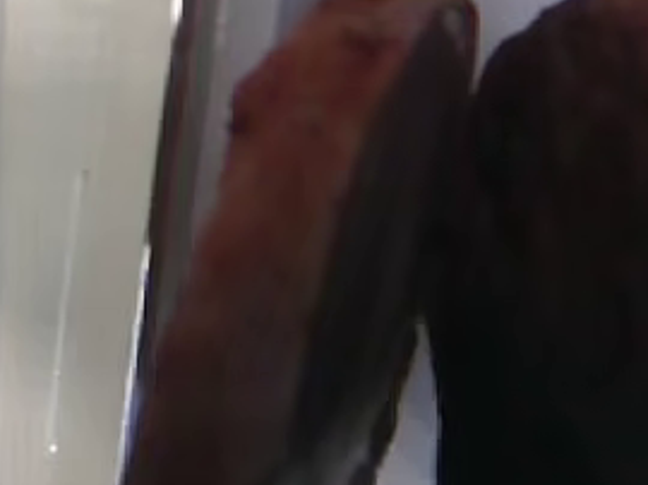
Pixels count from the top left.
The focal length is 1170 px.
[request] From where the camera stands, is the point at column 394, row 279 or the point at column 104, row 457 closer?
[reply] point at column 394, row 279
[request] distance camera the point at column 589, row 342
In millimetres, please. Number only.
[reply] 144
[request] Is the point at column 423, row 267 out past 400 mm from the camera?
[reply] No.
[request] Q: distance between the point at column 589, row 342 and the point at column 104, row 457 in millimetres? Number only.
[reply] 90
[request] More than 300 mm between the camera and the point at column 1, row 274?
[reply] No.
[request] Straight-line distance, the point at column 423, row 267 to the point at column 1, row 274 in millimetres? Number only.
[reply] 67
